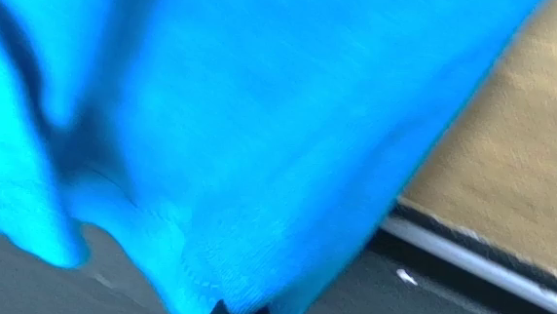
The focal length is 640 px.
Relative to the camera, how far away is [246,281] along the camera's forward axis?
0.133 metres

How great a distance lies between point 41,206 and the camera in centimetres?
14.4

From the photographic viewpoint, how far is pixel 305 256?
132 mm

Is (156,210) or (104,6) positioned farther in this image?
(156,210)

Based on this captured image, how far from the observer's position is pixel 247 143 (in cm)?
13.8

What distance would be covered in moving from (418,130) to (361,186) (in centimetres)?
1.6

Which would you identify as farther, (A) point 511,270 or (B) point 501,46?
(A) point 511,270

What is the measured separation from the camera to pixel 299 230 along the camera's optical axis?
5.06 inches

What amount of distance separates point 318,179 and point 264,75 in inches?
0.93

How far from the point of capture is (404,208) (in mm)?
147

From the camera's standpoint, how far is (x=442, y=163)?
13.3 centimetres

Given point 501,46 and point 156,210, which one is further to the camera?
point 156,210

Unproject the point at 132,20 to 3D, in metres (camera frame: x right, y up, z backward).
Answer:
(-0.029, 0.027, -0.130)

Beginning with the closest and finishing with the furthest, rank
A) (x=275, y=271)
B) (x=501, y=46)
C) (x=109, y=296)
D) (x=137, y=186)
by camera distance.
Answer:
(x=501, y=46) → (x=275, y=271) → (x=137, y=186) → (x=109, y=296)

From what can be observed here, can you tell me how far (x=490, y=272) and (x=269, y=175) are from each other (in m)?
0.058

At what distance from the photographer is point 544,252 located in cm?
13.4

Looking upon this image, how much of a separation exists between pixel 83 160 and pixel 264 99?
0.164 ft

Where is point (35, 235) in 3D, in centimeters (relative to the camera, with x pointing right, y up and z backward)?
(-5.8, -1.9, -14.9)

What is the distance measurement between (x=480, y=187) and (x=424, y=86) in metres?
0.030

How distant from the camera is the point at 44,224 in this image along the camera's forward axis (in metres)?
0.146

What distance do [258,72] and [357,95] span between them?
22 mm

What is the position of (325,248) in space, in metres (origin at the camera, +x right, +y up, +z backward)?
(0.010, -0.019, -0.133)

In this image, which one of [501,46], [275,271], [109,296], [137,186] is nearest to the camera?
[501,46]
